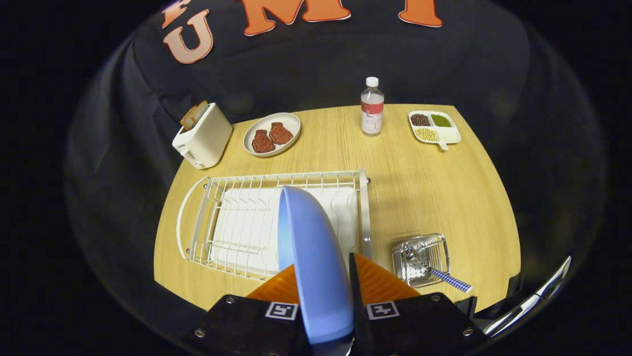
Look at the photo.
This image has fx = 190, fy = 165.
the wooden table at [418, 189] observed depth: 14.6 in.
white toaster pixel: [203, 136]
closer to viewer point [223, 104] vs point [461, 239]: Point [461, 239].
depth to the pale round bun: Not in frame.
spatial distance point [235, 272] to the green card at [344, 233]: Not in this picture.
